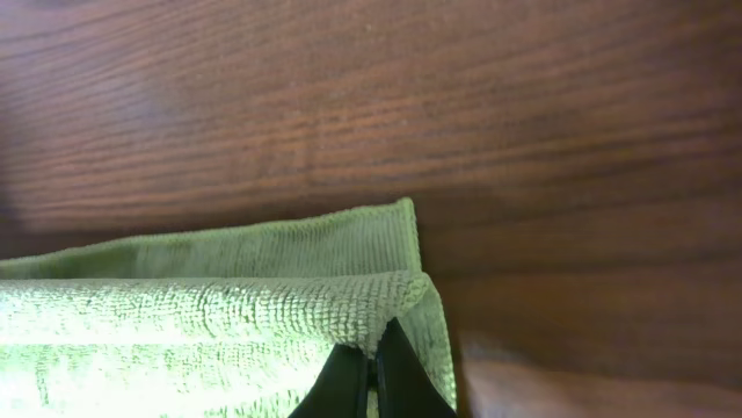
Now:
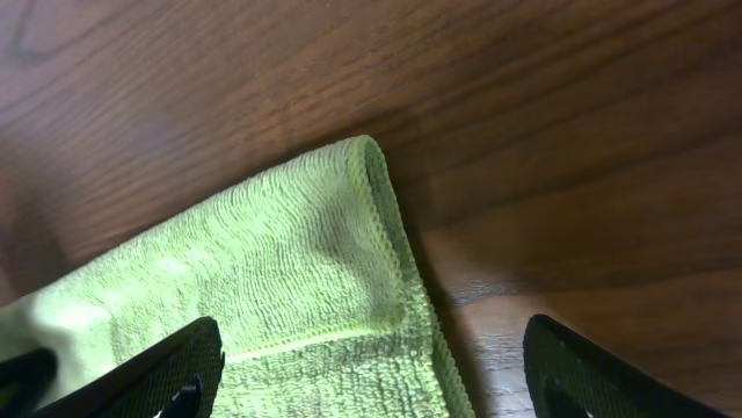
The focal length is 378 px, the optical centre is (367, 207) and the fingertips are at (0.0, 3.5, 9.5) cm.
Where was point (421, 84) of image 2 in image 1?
[457, 138]
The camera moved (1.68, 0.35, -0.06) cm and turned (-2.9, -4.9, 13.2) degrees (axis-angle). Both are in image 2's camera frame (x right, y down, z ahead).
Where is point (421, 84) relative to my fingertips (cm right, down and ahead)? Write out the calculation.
Same point in image 1: (457, 138)
Lens distortion: small
With the camera's turn undone = (457, 138) rotated by (2.9, 4.9, -13.2) degrees = (472, 93)
Disparity in x = 472 - 421 = 51 px
Pixels from centre = 472 - 367 = 105 px
Depth = (focal length × move right - pixels from centre × move ahead) / disparity = (378 × 1.68 - 105 × (-0.06)) / 51 = (635.04 - (-6.3)) / 51 = 641.34 / 51 = 12.6 cm
Right of the camera = (x - centre x) × depth / focal length = (421 - 367) × 12.6 / 378 = 1.8 cm
Down from the camera = (y - centre y) × depth / focal length = (84 - 207) × 12.6 / 378 = -4.1 cm
Offset = (right, down, depth) - fingertips = (1.8, -4.1, 12.6) - (0.0, 3.5, 9.5) = (1.8, -7.6, 3.1) cm
Is that point where the fingertips would close? no
